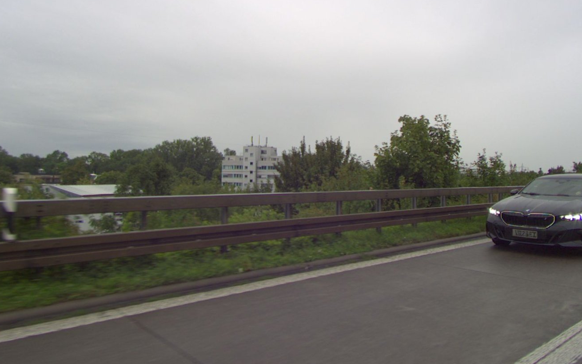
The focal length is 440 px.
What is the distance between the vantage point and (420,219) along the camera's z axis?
32.4ft

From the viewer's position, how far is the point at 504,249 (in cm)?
872

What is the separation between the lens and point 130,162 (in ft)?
81.3

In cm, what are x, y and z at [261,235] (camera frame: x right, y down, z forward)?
(-47, 81, 697)

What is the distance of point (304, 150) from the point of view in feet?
84.7

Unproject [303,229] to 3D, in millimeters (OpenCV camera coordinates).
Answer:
(216, 783, 7616)

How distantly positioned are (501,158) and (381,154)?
942cm

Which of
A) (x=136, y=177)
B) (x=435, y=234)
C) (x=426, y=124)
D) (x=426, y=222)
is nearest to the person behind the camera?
(x=435, y=234)

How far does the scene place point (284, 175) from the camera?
24.2 meters

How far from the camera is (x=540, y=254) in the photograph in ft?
27.3

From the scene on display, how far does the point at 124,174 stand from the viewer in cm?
2423

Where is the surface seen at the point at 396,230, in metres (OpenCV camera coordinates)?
(2.33, 1.03, 9.84)

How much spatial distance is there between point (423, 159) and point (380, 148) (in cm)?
199

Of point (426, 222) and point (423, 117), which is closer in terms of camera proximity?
point (426, 222)

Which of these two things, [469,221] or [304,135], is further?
[304,135]

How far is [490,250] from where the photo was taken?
8752mm

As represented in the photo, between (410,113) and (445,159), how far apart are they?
108 inches

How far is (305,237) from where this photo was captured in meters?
8.00

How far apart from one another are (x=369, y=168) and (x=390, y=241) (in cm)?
1088

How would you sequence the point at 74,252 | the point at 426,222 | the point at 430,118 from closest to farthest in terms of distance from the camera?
1. the point at 426,222
2. the point at 430,118
3. the point at 74,252

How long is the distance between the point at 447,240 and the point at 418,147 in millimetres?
8633

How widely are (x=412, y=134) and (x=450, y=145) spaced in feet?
7.64
